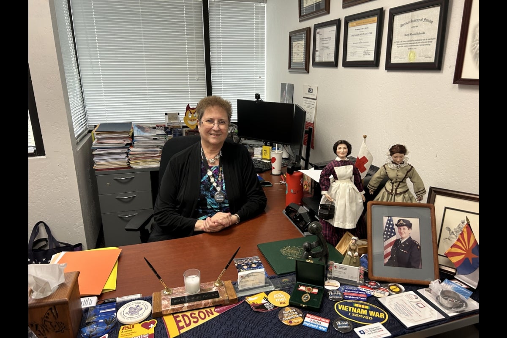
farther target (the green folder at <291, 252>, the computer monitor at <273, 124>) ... computer monitor
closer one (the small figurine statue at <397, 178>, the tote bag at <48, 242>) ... small figurine statue
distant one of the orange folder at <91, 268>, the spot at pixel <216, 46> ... spot at pixel <216, 46>
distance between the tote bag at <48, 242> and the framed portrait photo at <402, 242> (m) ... 2.1
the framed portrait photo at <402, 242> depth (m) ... 1.3
